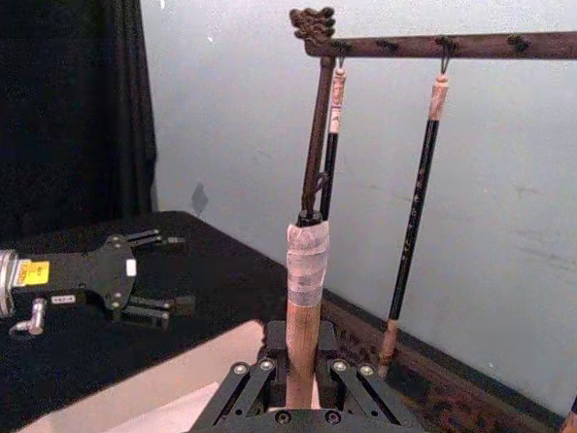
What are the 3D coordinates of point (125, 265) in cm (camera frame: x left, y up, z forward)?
(15.1, -4.5, 35.3)

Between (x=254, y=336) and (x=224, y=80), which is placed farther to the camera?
(x=224, y=80)

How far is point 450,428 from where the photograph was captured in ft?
0.970

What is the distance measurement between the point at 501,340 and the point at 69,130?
90.4 centimetres

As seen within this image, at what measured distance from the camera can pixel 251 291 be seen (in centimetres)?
58.3

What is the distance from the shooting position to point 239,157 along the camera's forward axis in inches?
28.08

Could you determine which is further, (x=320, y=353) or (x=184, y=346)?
(x=184, y=346)

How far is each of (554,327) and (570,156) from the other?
17.4cm

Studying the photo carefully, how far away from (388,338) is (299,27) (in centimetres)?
27.3

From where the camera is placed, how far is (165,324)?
33.3cm

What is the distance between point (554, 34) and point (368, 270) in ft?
1.271

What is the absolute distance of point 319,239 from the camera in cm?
11.7

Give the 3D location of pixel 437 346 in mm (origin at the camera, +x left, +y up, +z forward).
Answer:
(-191, -167, 493)

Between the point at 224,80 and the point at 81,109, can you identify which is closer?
the point at 224,80

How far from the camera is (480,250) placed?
16.95 inches

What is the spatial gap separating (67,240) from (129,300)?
503 mm

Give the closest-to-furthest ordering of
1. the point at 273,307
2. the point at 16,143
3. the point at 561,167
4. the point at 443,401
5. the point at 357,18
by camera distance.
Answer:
1. the point at 443,401
2. the point at 561,167
3. the point at 357,18
4. the point at 273,307
5. the point at 16,143

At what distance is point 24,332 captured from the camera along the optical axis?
317 millimetres

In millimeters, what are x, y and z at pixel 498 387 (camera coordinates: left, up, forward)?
(-234, -190, 428)

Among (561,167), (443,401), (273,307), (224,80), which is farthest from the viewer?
(224,80)

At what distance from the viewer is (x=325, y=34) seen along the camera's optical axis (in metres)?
0.313

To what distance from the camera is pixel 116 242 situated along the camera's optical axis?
1.216 feet

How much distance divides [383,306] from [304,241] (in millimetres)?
460
